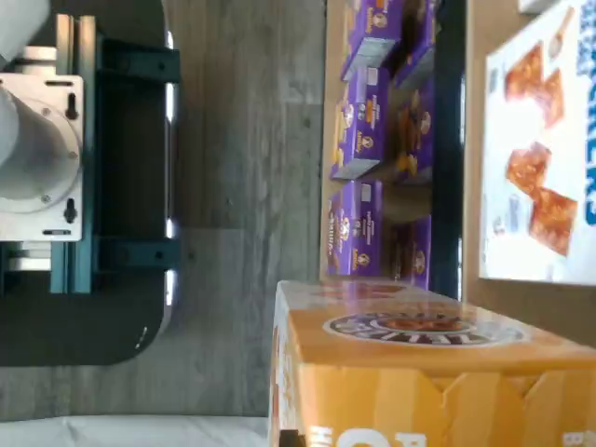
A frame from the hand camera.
Q: Estimate depth: the point at x=93, y=426.
Options: 978 mm | 517 mm | 1847 mm | 3490 mm
A: 978 mm
Q: Checking: how far is the point at x=123, y=28 from my camera right now?
Options: 1462 mm | 718 mm
A: 718 mm
Q: what is distance of the point at x=387, y=41 to the camera
Options: 836 mm | 3317 mm | 6608 mm | 1665 mm
A: 836 mm
Q: What's the 3D distance the point at x=123, y=28 to the point at x=199, y=375?
Options: 608 mm | 1158 mm
A: 608 mm
Q: If I'm looking through this camera, how far away is the point at x=199, y=375?
Options: 1031 mm | 566 mm
A: 1031 mm
Q: Estimate how far from the lens the point at x=166, y=426 is.
Options: 450 mm | 206 mm | 982 mm | 94 mm
A: 982 mm
Q: does the camera sit more than 2000 mm from the point at x=258, y=302
Options: No | Yes
A: No
